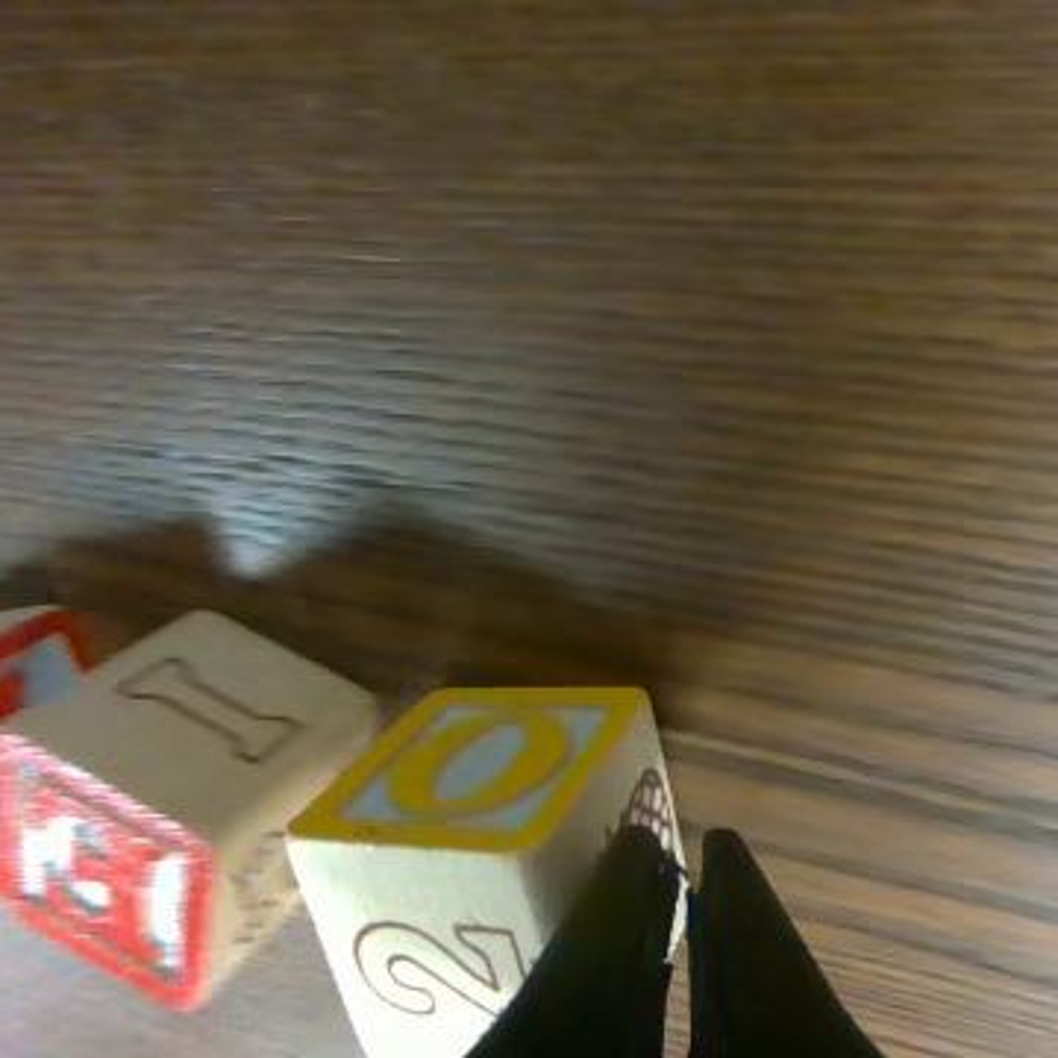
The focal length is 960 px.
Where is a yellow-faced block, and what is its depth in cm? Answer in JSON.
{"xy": [451, 839], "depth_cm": 8.7}
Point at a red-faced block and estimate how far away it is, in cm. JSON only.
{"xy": [157, 777], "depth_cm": 10.3}
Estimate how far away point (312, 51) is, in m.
0.10
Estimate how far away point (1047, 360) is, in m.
0.09
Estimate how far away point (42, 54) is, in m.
0.11
